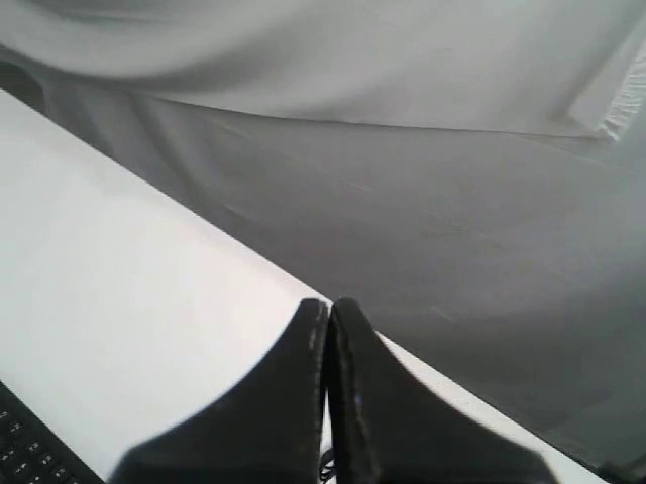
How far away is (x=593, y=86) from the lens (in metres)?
0.696

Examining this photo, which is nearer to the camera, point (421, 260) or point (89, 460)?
point (89, 460)

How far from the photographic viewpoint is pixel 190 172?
121.2 cm

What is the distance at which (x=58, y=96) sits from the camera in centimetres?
103.3

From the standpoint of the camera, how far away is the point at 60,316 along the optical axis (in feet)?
1.956

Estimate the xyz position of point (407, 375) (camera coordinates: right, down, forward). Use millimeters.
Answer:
(14, 25, 80)

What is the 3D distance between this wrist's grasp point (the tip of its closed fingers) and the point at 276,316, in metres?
0.540

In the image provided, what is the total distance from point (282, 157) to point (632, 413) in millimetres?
908

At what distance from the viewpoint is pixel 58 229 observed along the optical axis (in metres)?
0.679

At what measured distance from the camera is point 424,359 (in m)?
1.255

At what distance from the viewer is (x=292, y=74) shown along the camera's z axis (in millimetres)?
951

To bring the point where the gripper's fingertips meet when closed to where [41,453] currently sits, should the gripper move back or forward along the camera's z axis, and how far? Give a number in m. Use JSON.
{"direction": "forward", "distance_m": 0.357}

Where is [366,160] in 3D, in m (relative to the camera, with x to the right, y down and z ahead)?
(0.090, -0.122, 1.000)

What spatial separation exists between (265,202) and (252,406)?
44.96 inches

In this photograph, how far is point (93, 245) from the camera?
0.672m

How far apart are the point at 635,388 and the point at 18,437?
105.0 cm

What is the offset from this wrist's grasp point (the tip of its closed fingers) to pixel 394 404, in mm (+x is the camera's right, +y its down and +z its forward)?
(9, -8, -50)

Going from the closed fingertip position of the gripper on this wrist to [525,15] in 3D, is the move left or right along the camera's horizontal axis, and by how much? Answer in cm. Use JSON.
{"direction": "right", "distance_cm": 28.8}

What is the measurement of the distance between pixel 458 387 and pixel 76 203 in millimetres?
579

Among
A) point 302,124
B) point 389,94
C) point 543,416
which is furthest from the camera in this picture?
point 543,416

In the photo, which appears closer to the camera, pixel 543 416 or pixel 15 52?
pixel 15 52

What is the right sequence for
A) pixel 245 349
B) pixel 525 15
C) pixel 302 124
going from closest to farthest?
pixel 245 349 < pixel 525 15 < pixel 302 124

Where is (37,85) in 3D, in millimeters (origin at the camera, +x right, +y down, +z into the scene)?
(-575, -275, 1016)

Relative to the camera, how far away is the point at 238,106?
103.7 centimetres

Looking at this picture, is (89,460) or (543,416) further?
(543,416)

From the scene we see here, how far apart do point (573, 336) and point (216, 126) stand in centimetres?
87.3

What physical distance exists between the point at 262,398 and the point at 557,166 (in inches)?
33.96
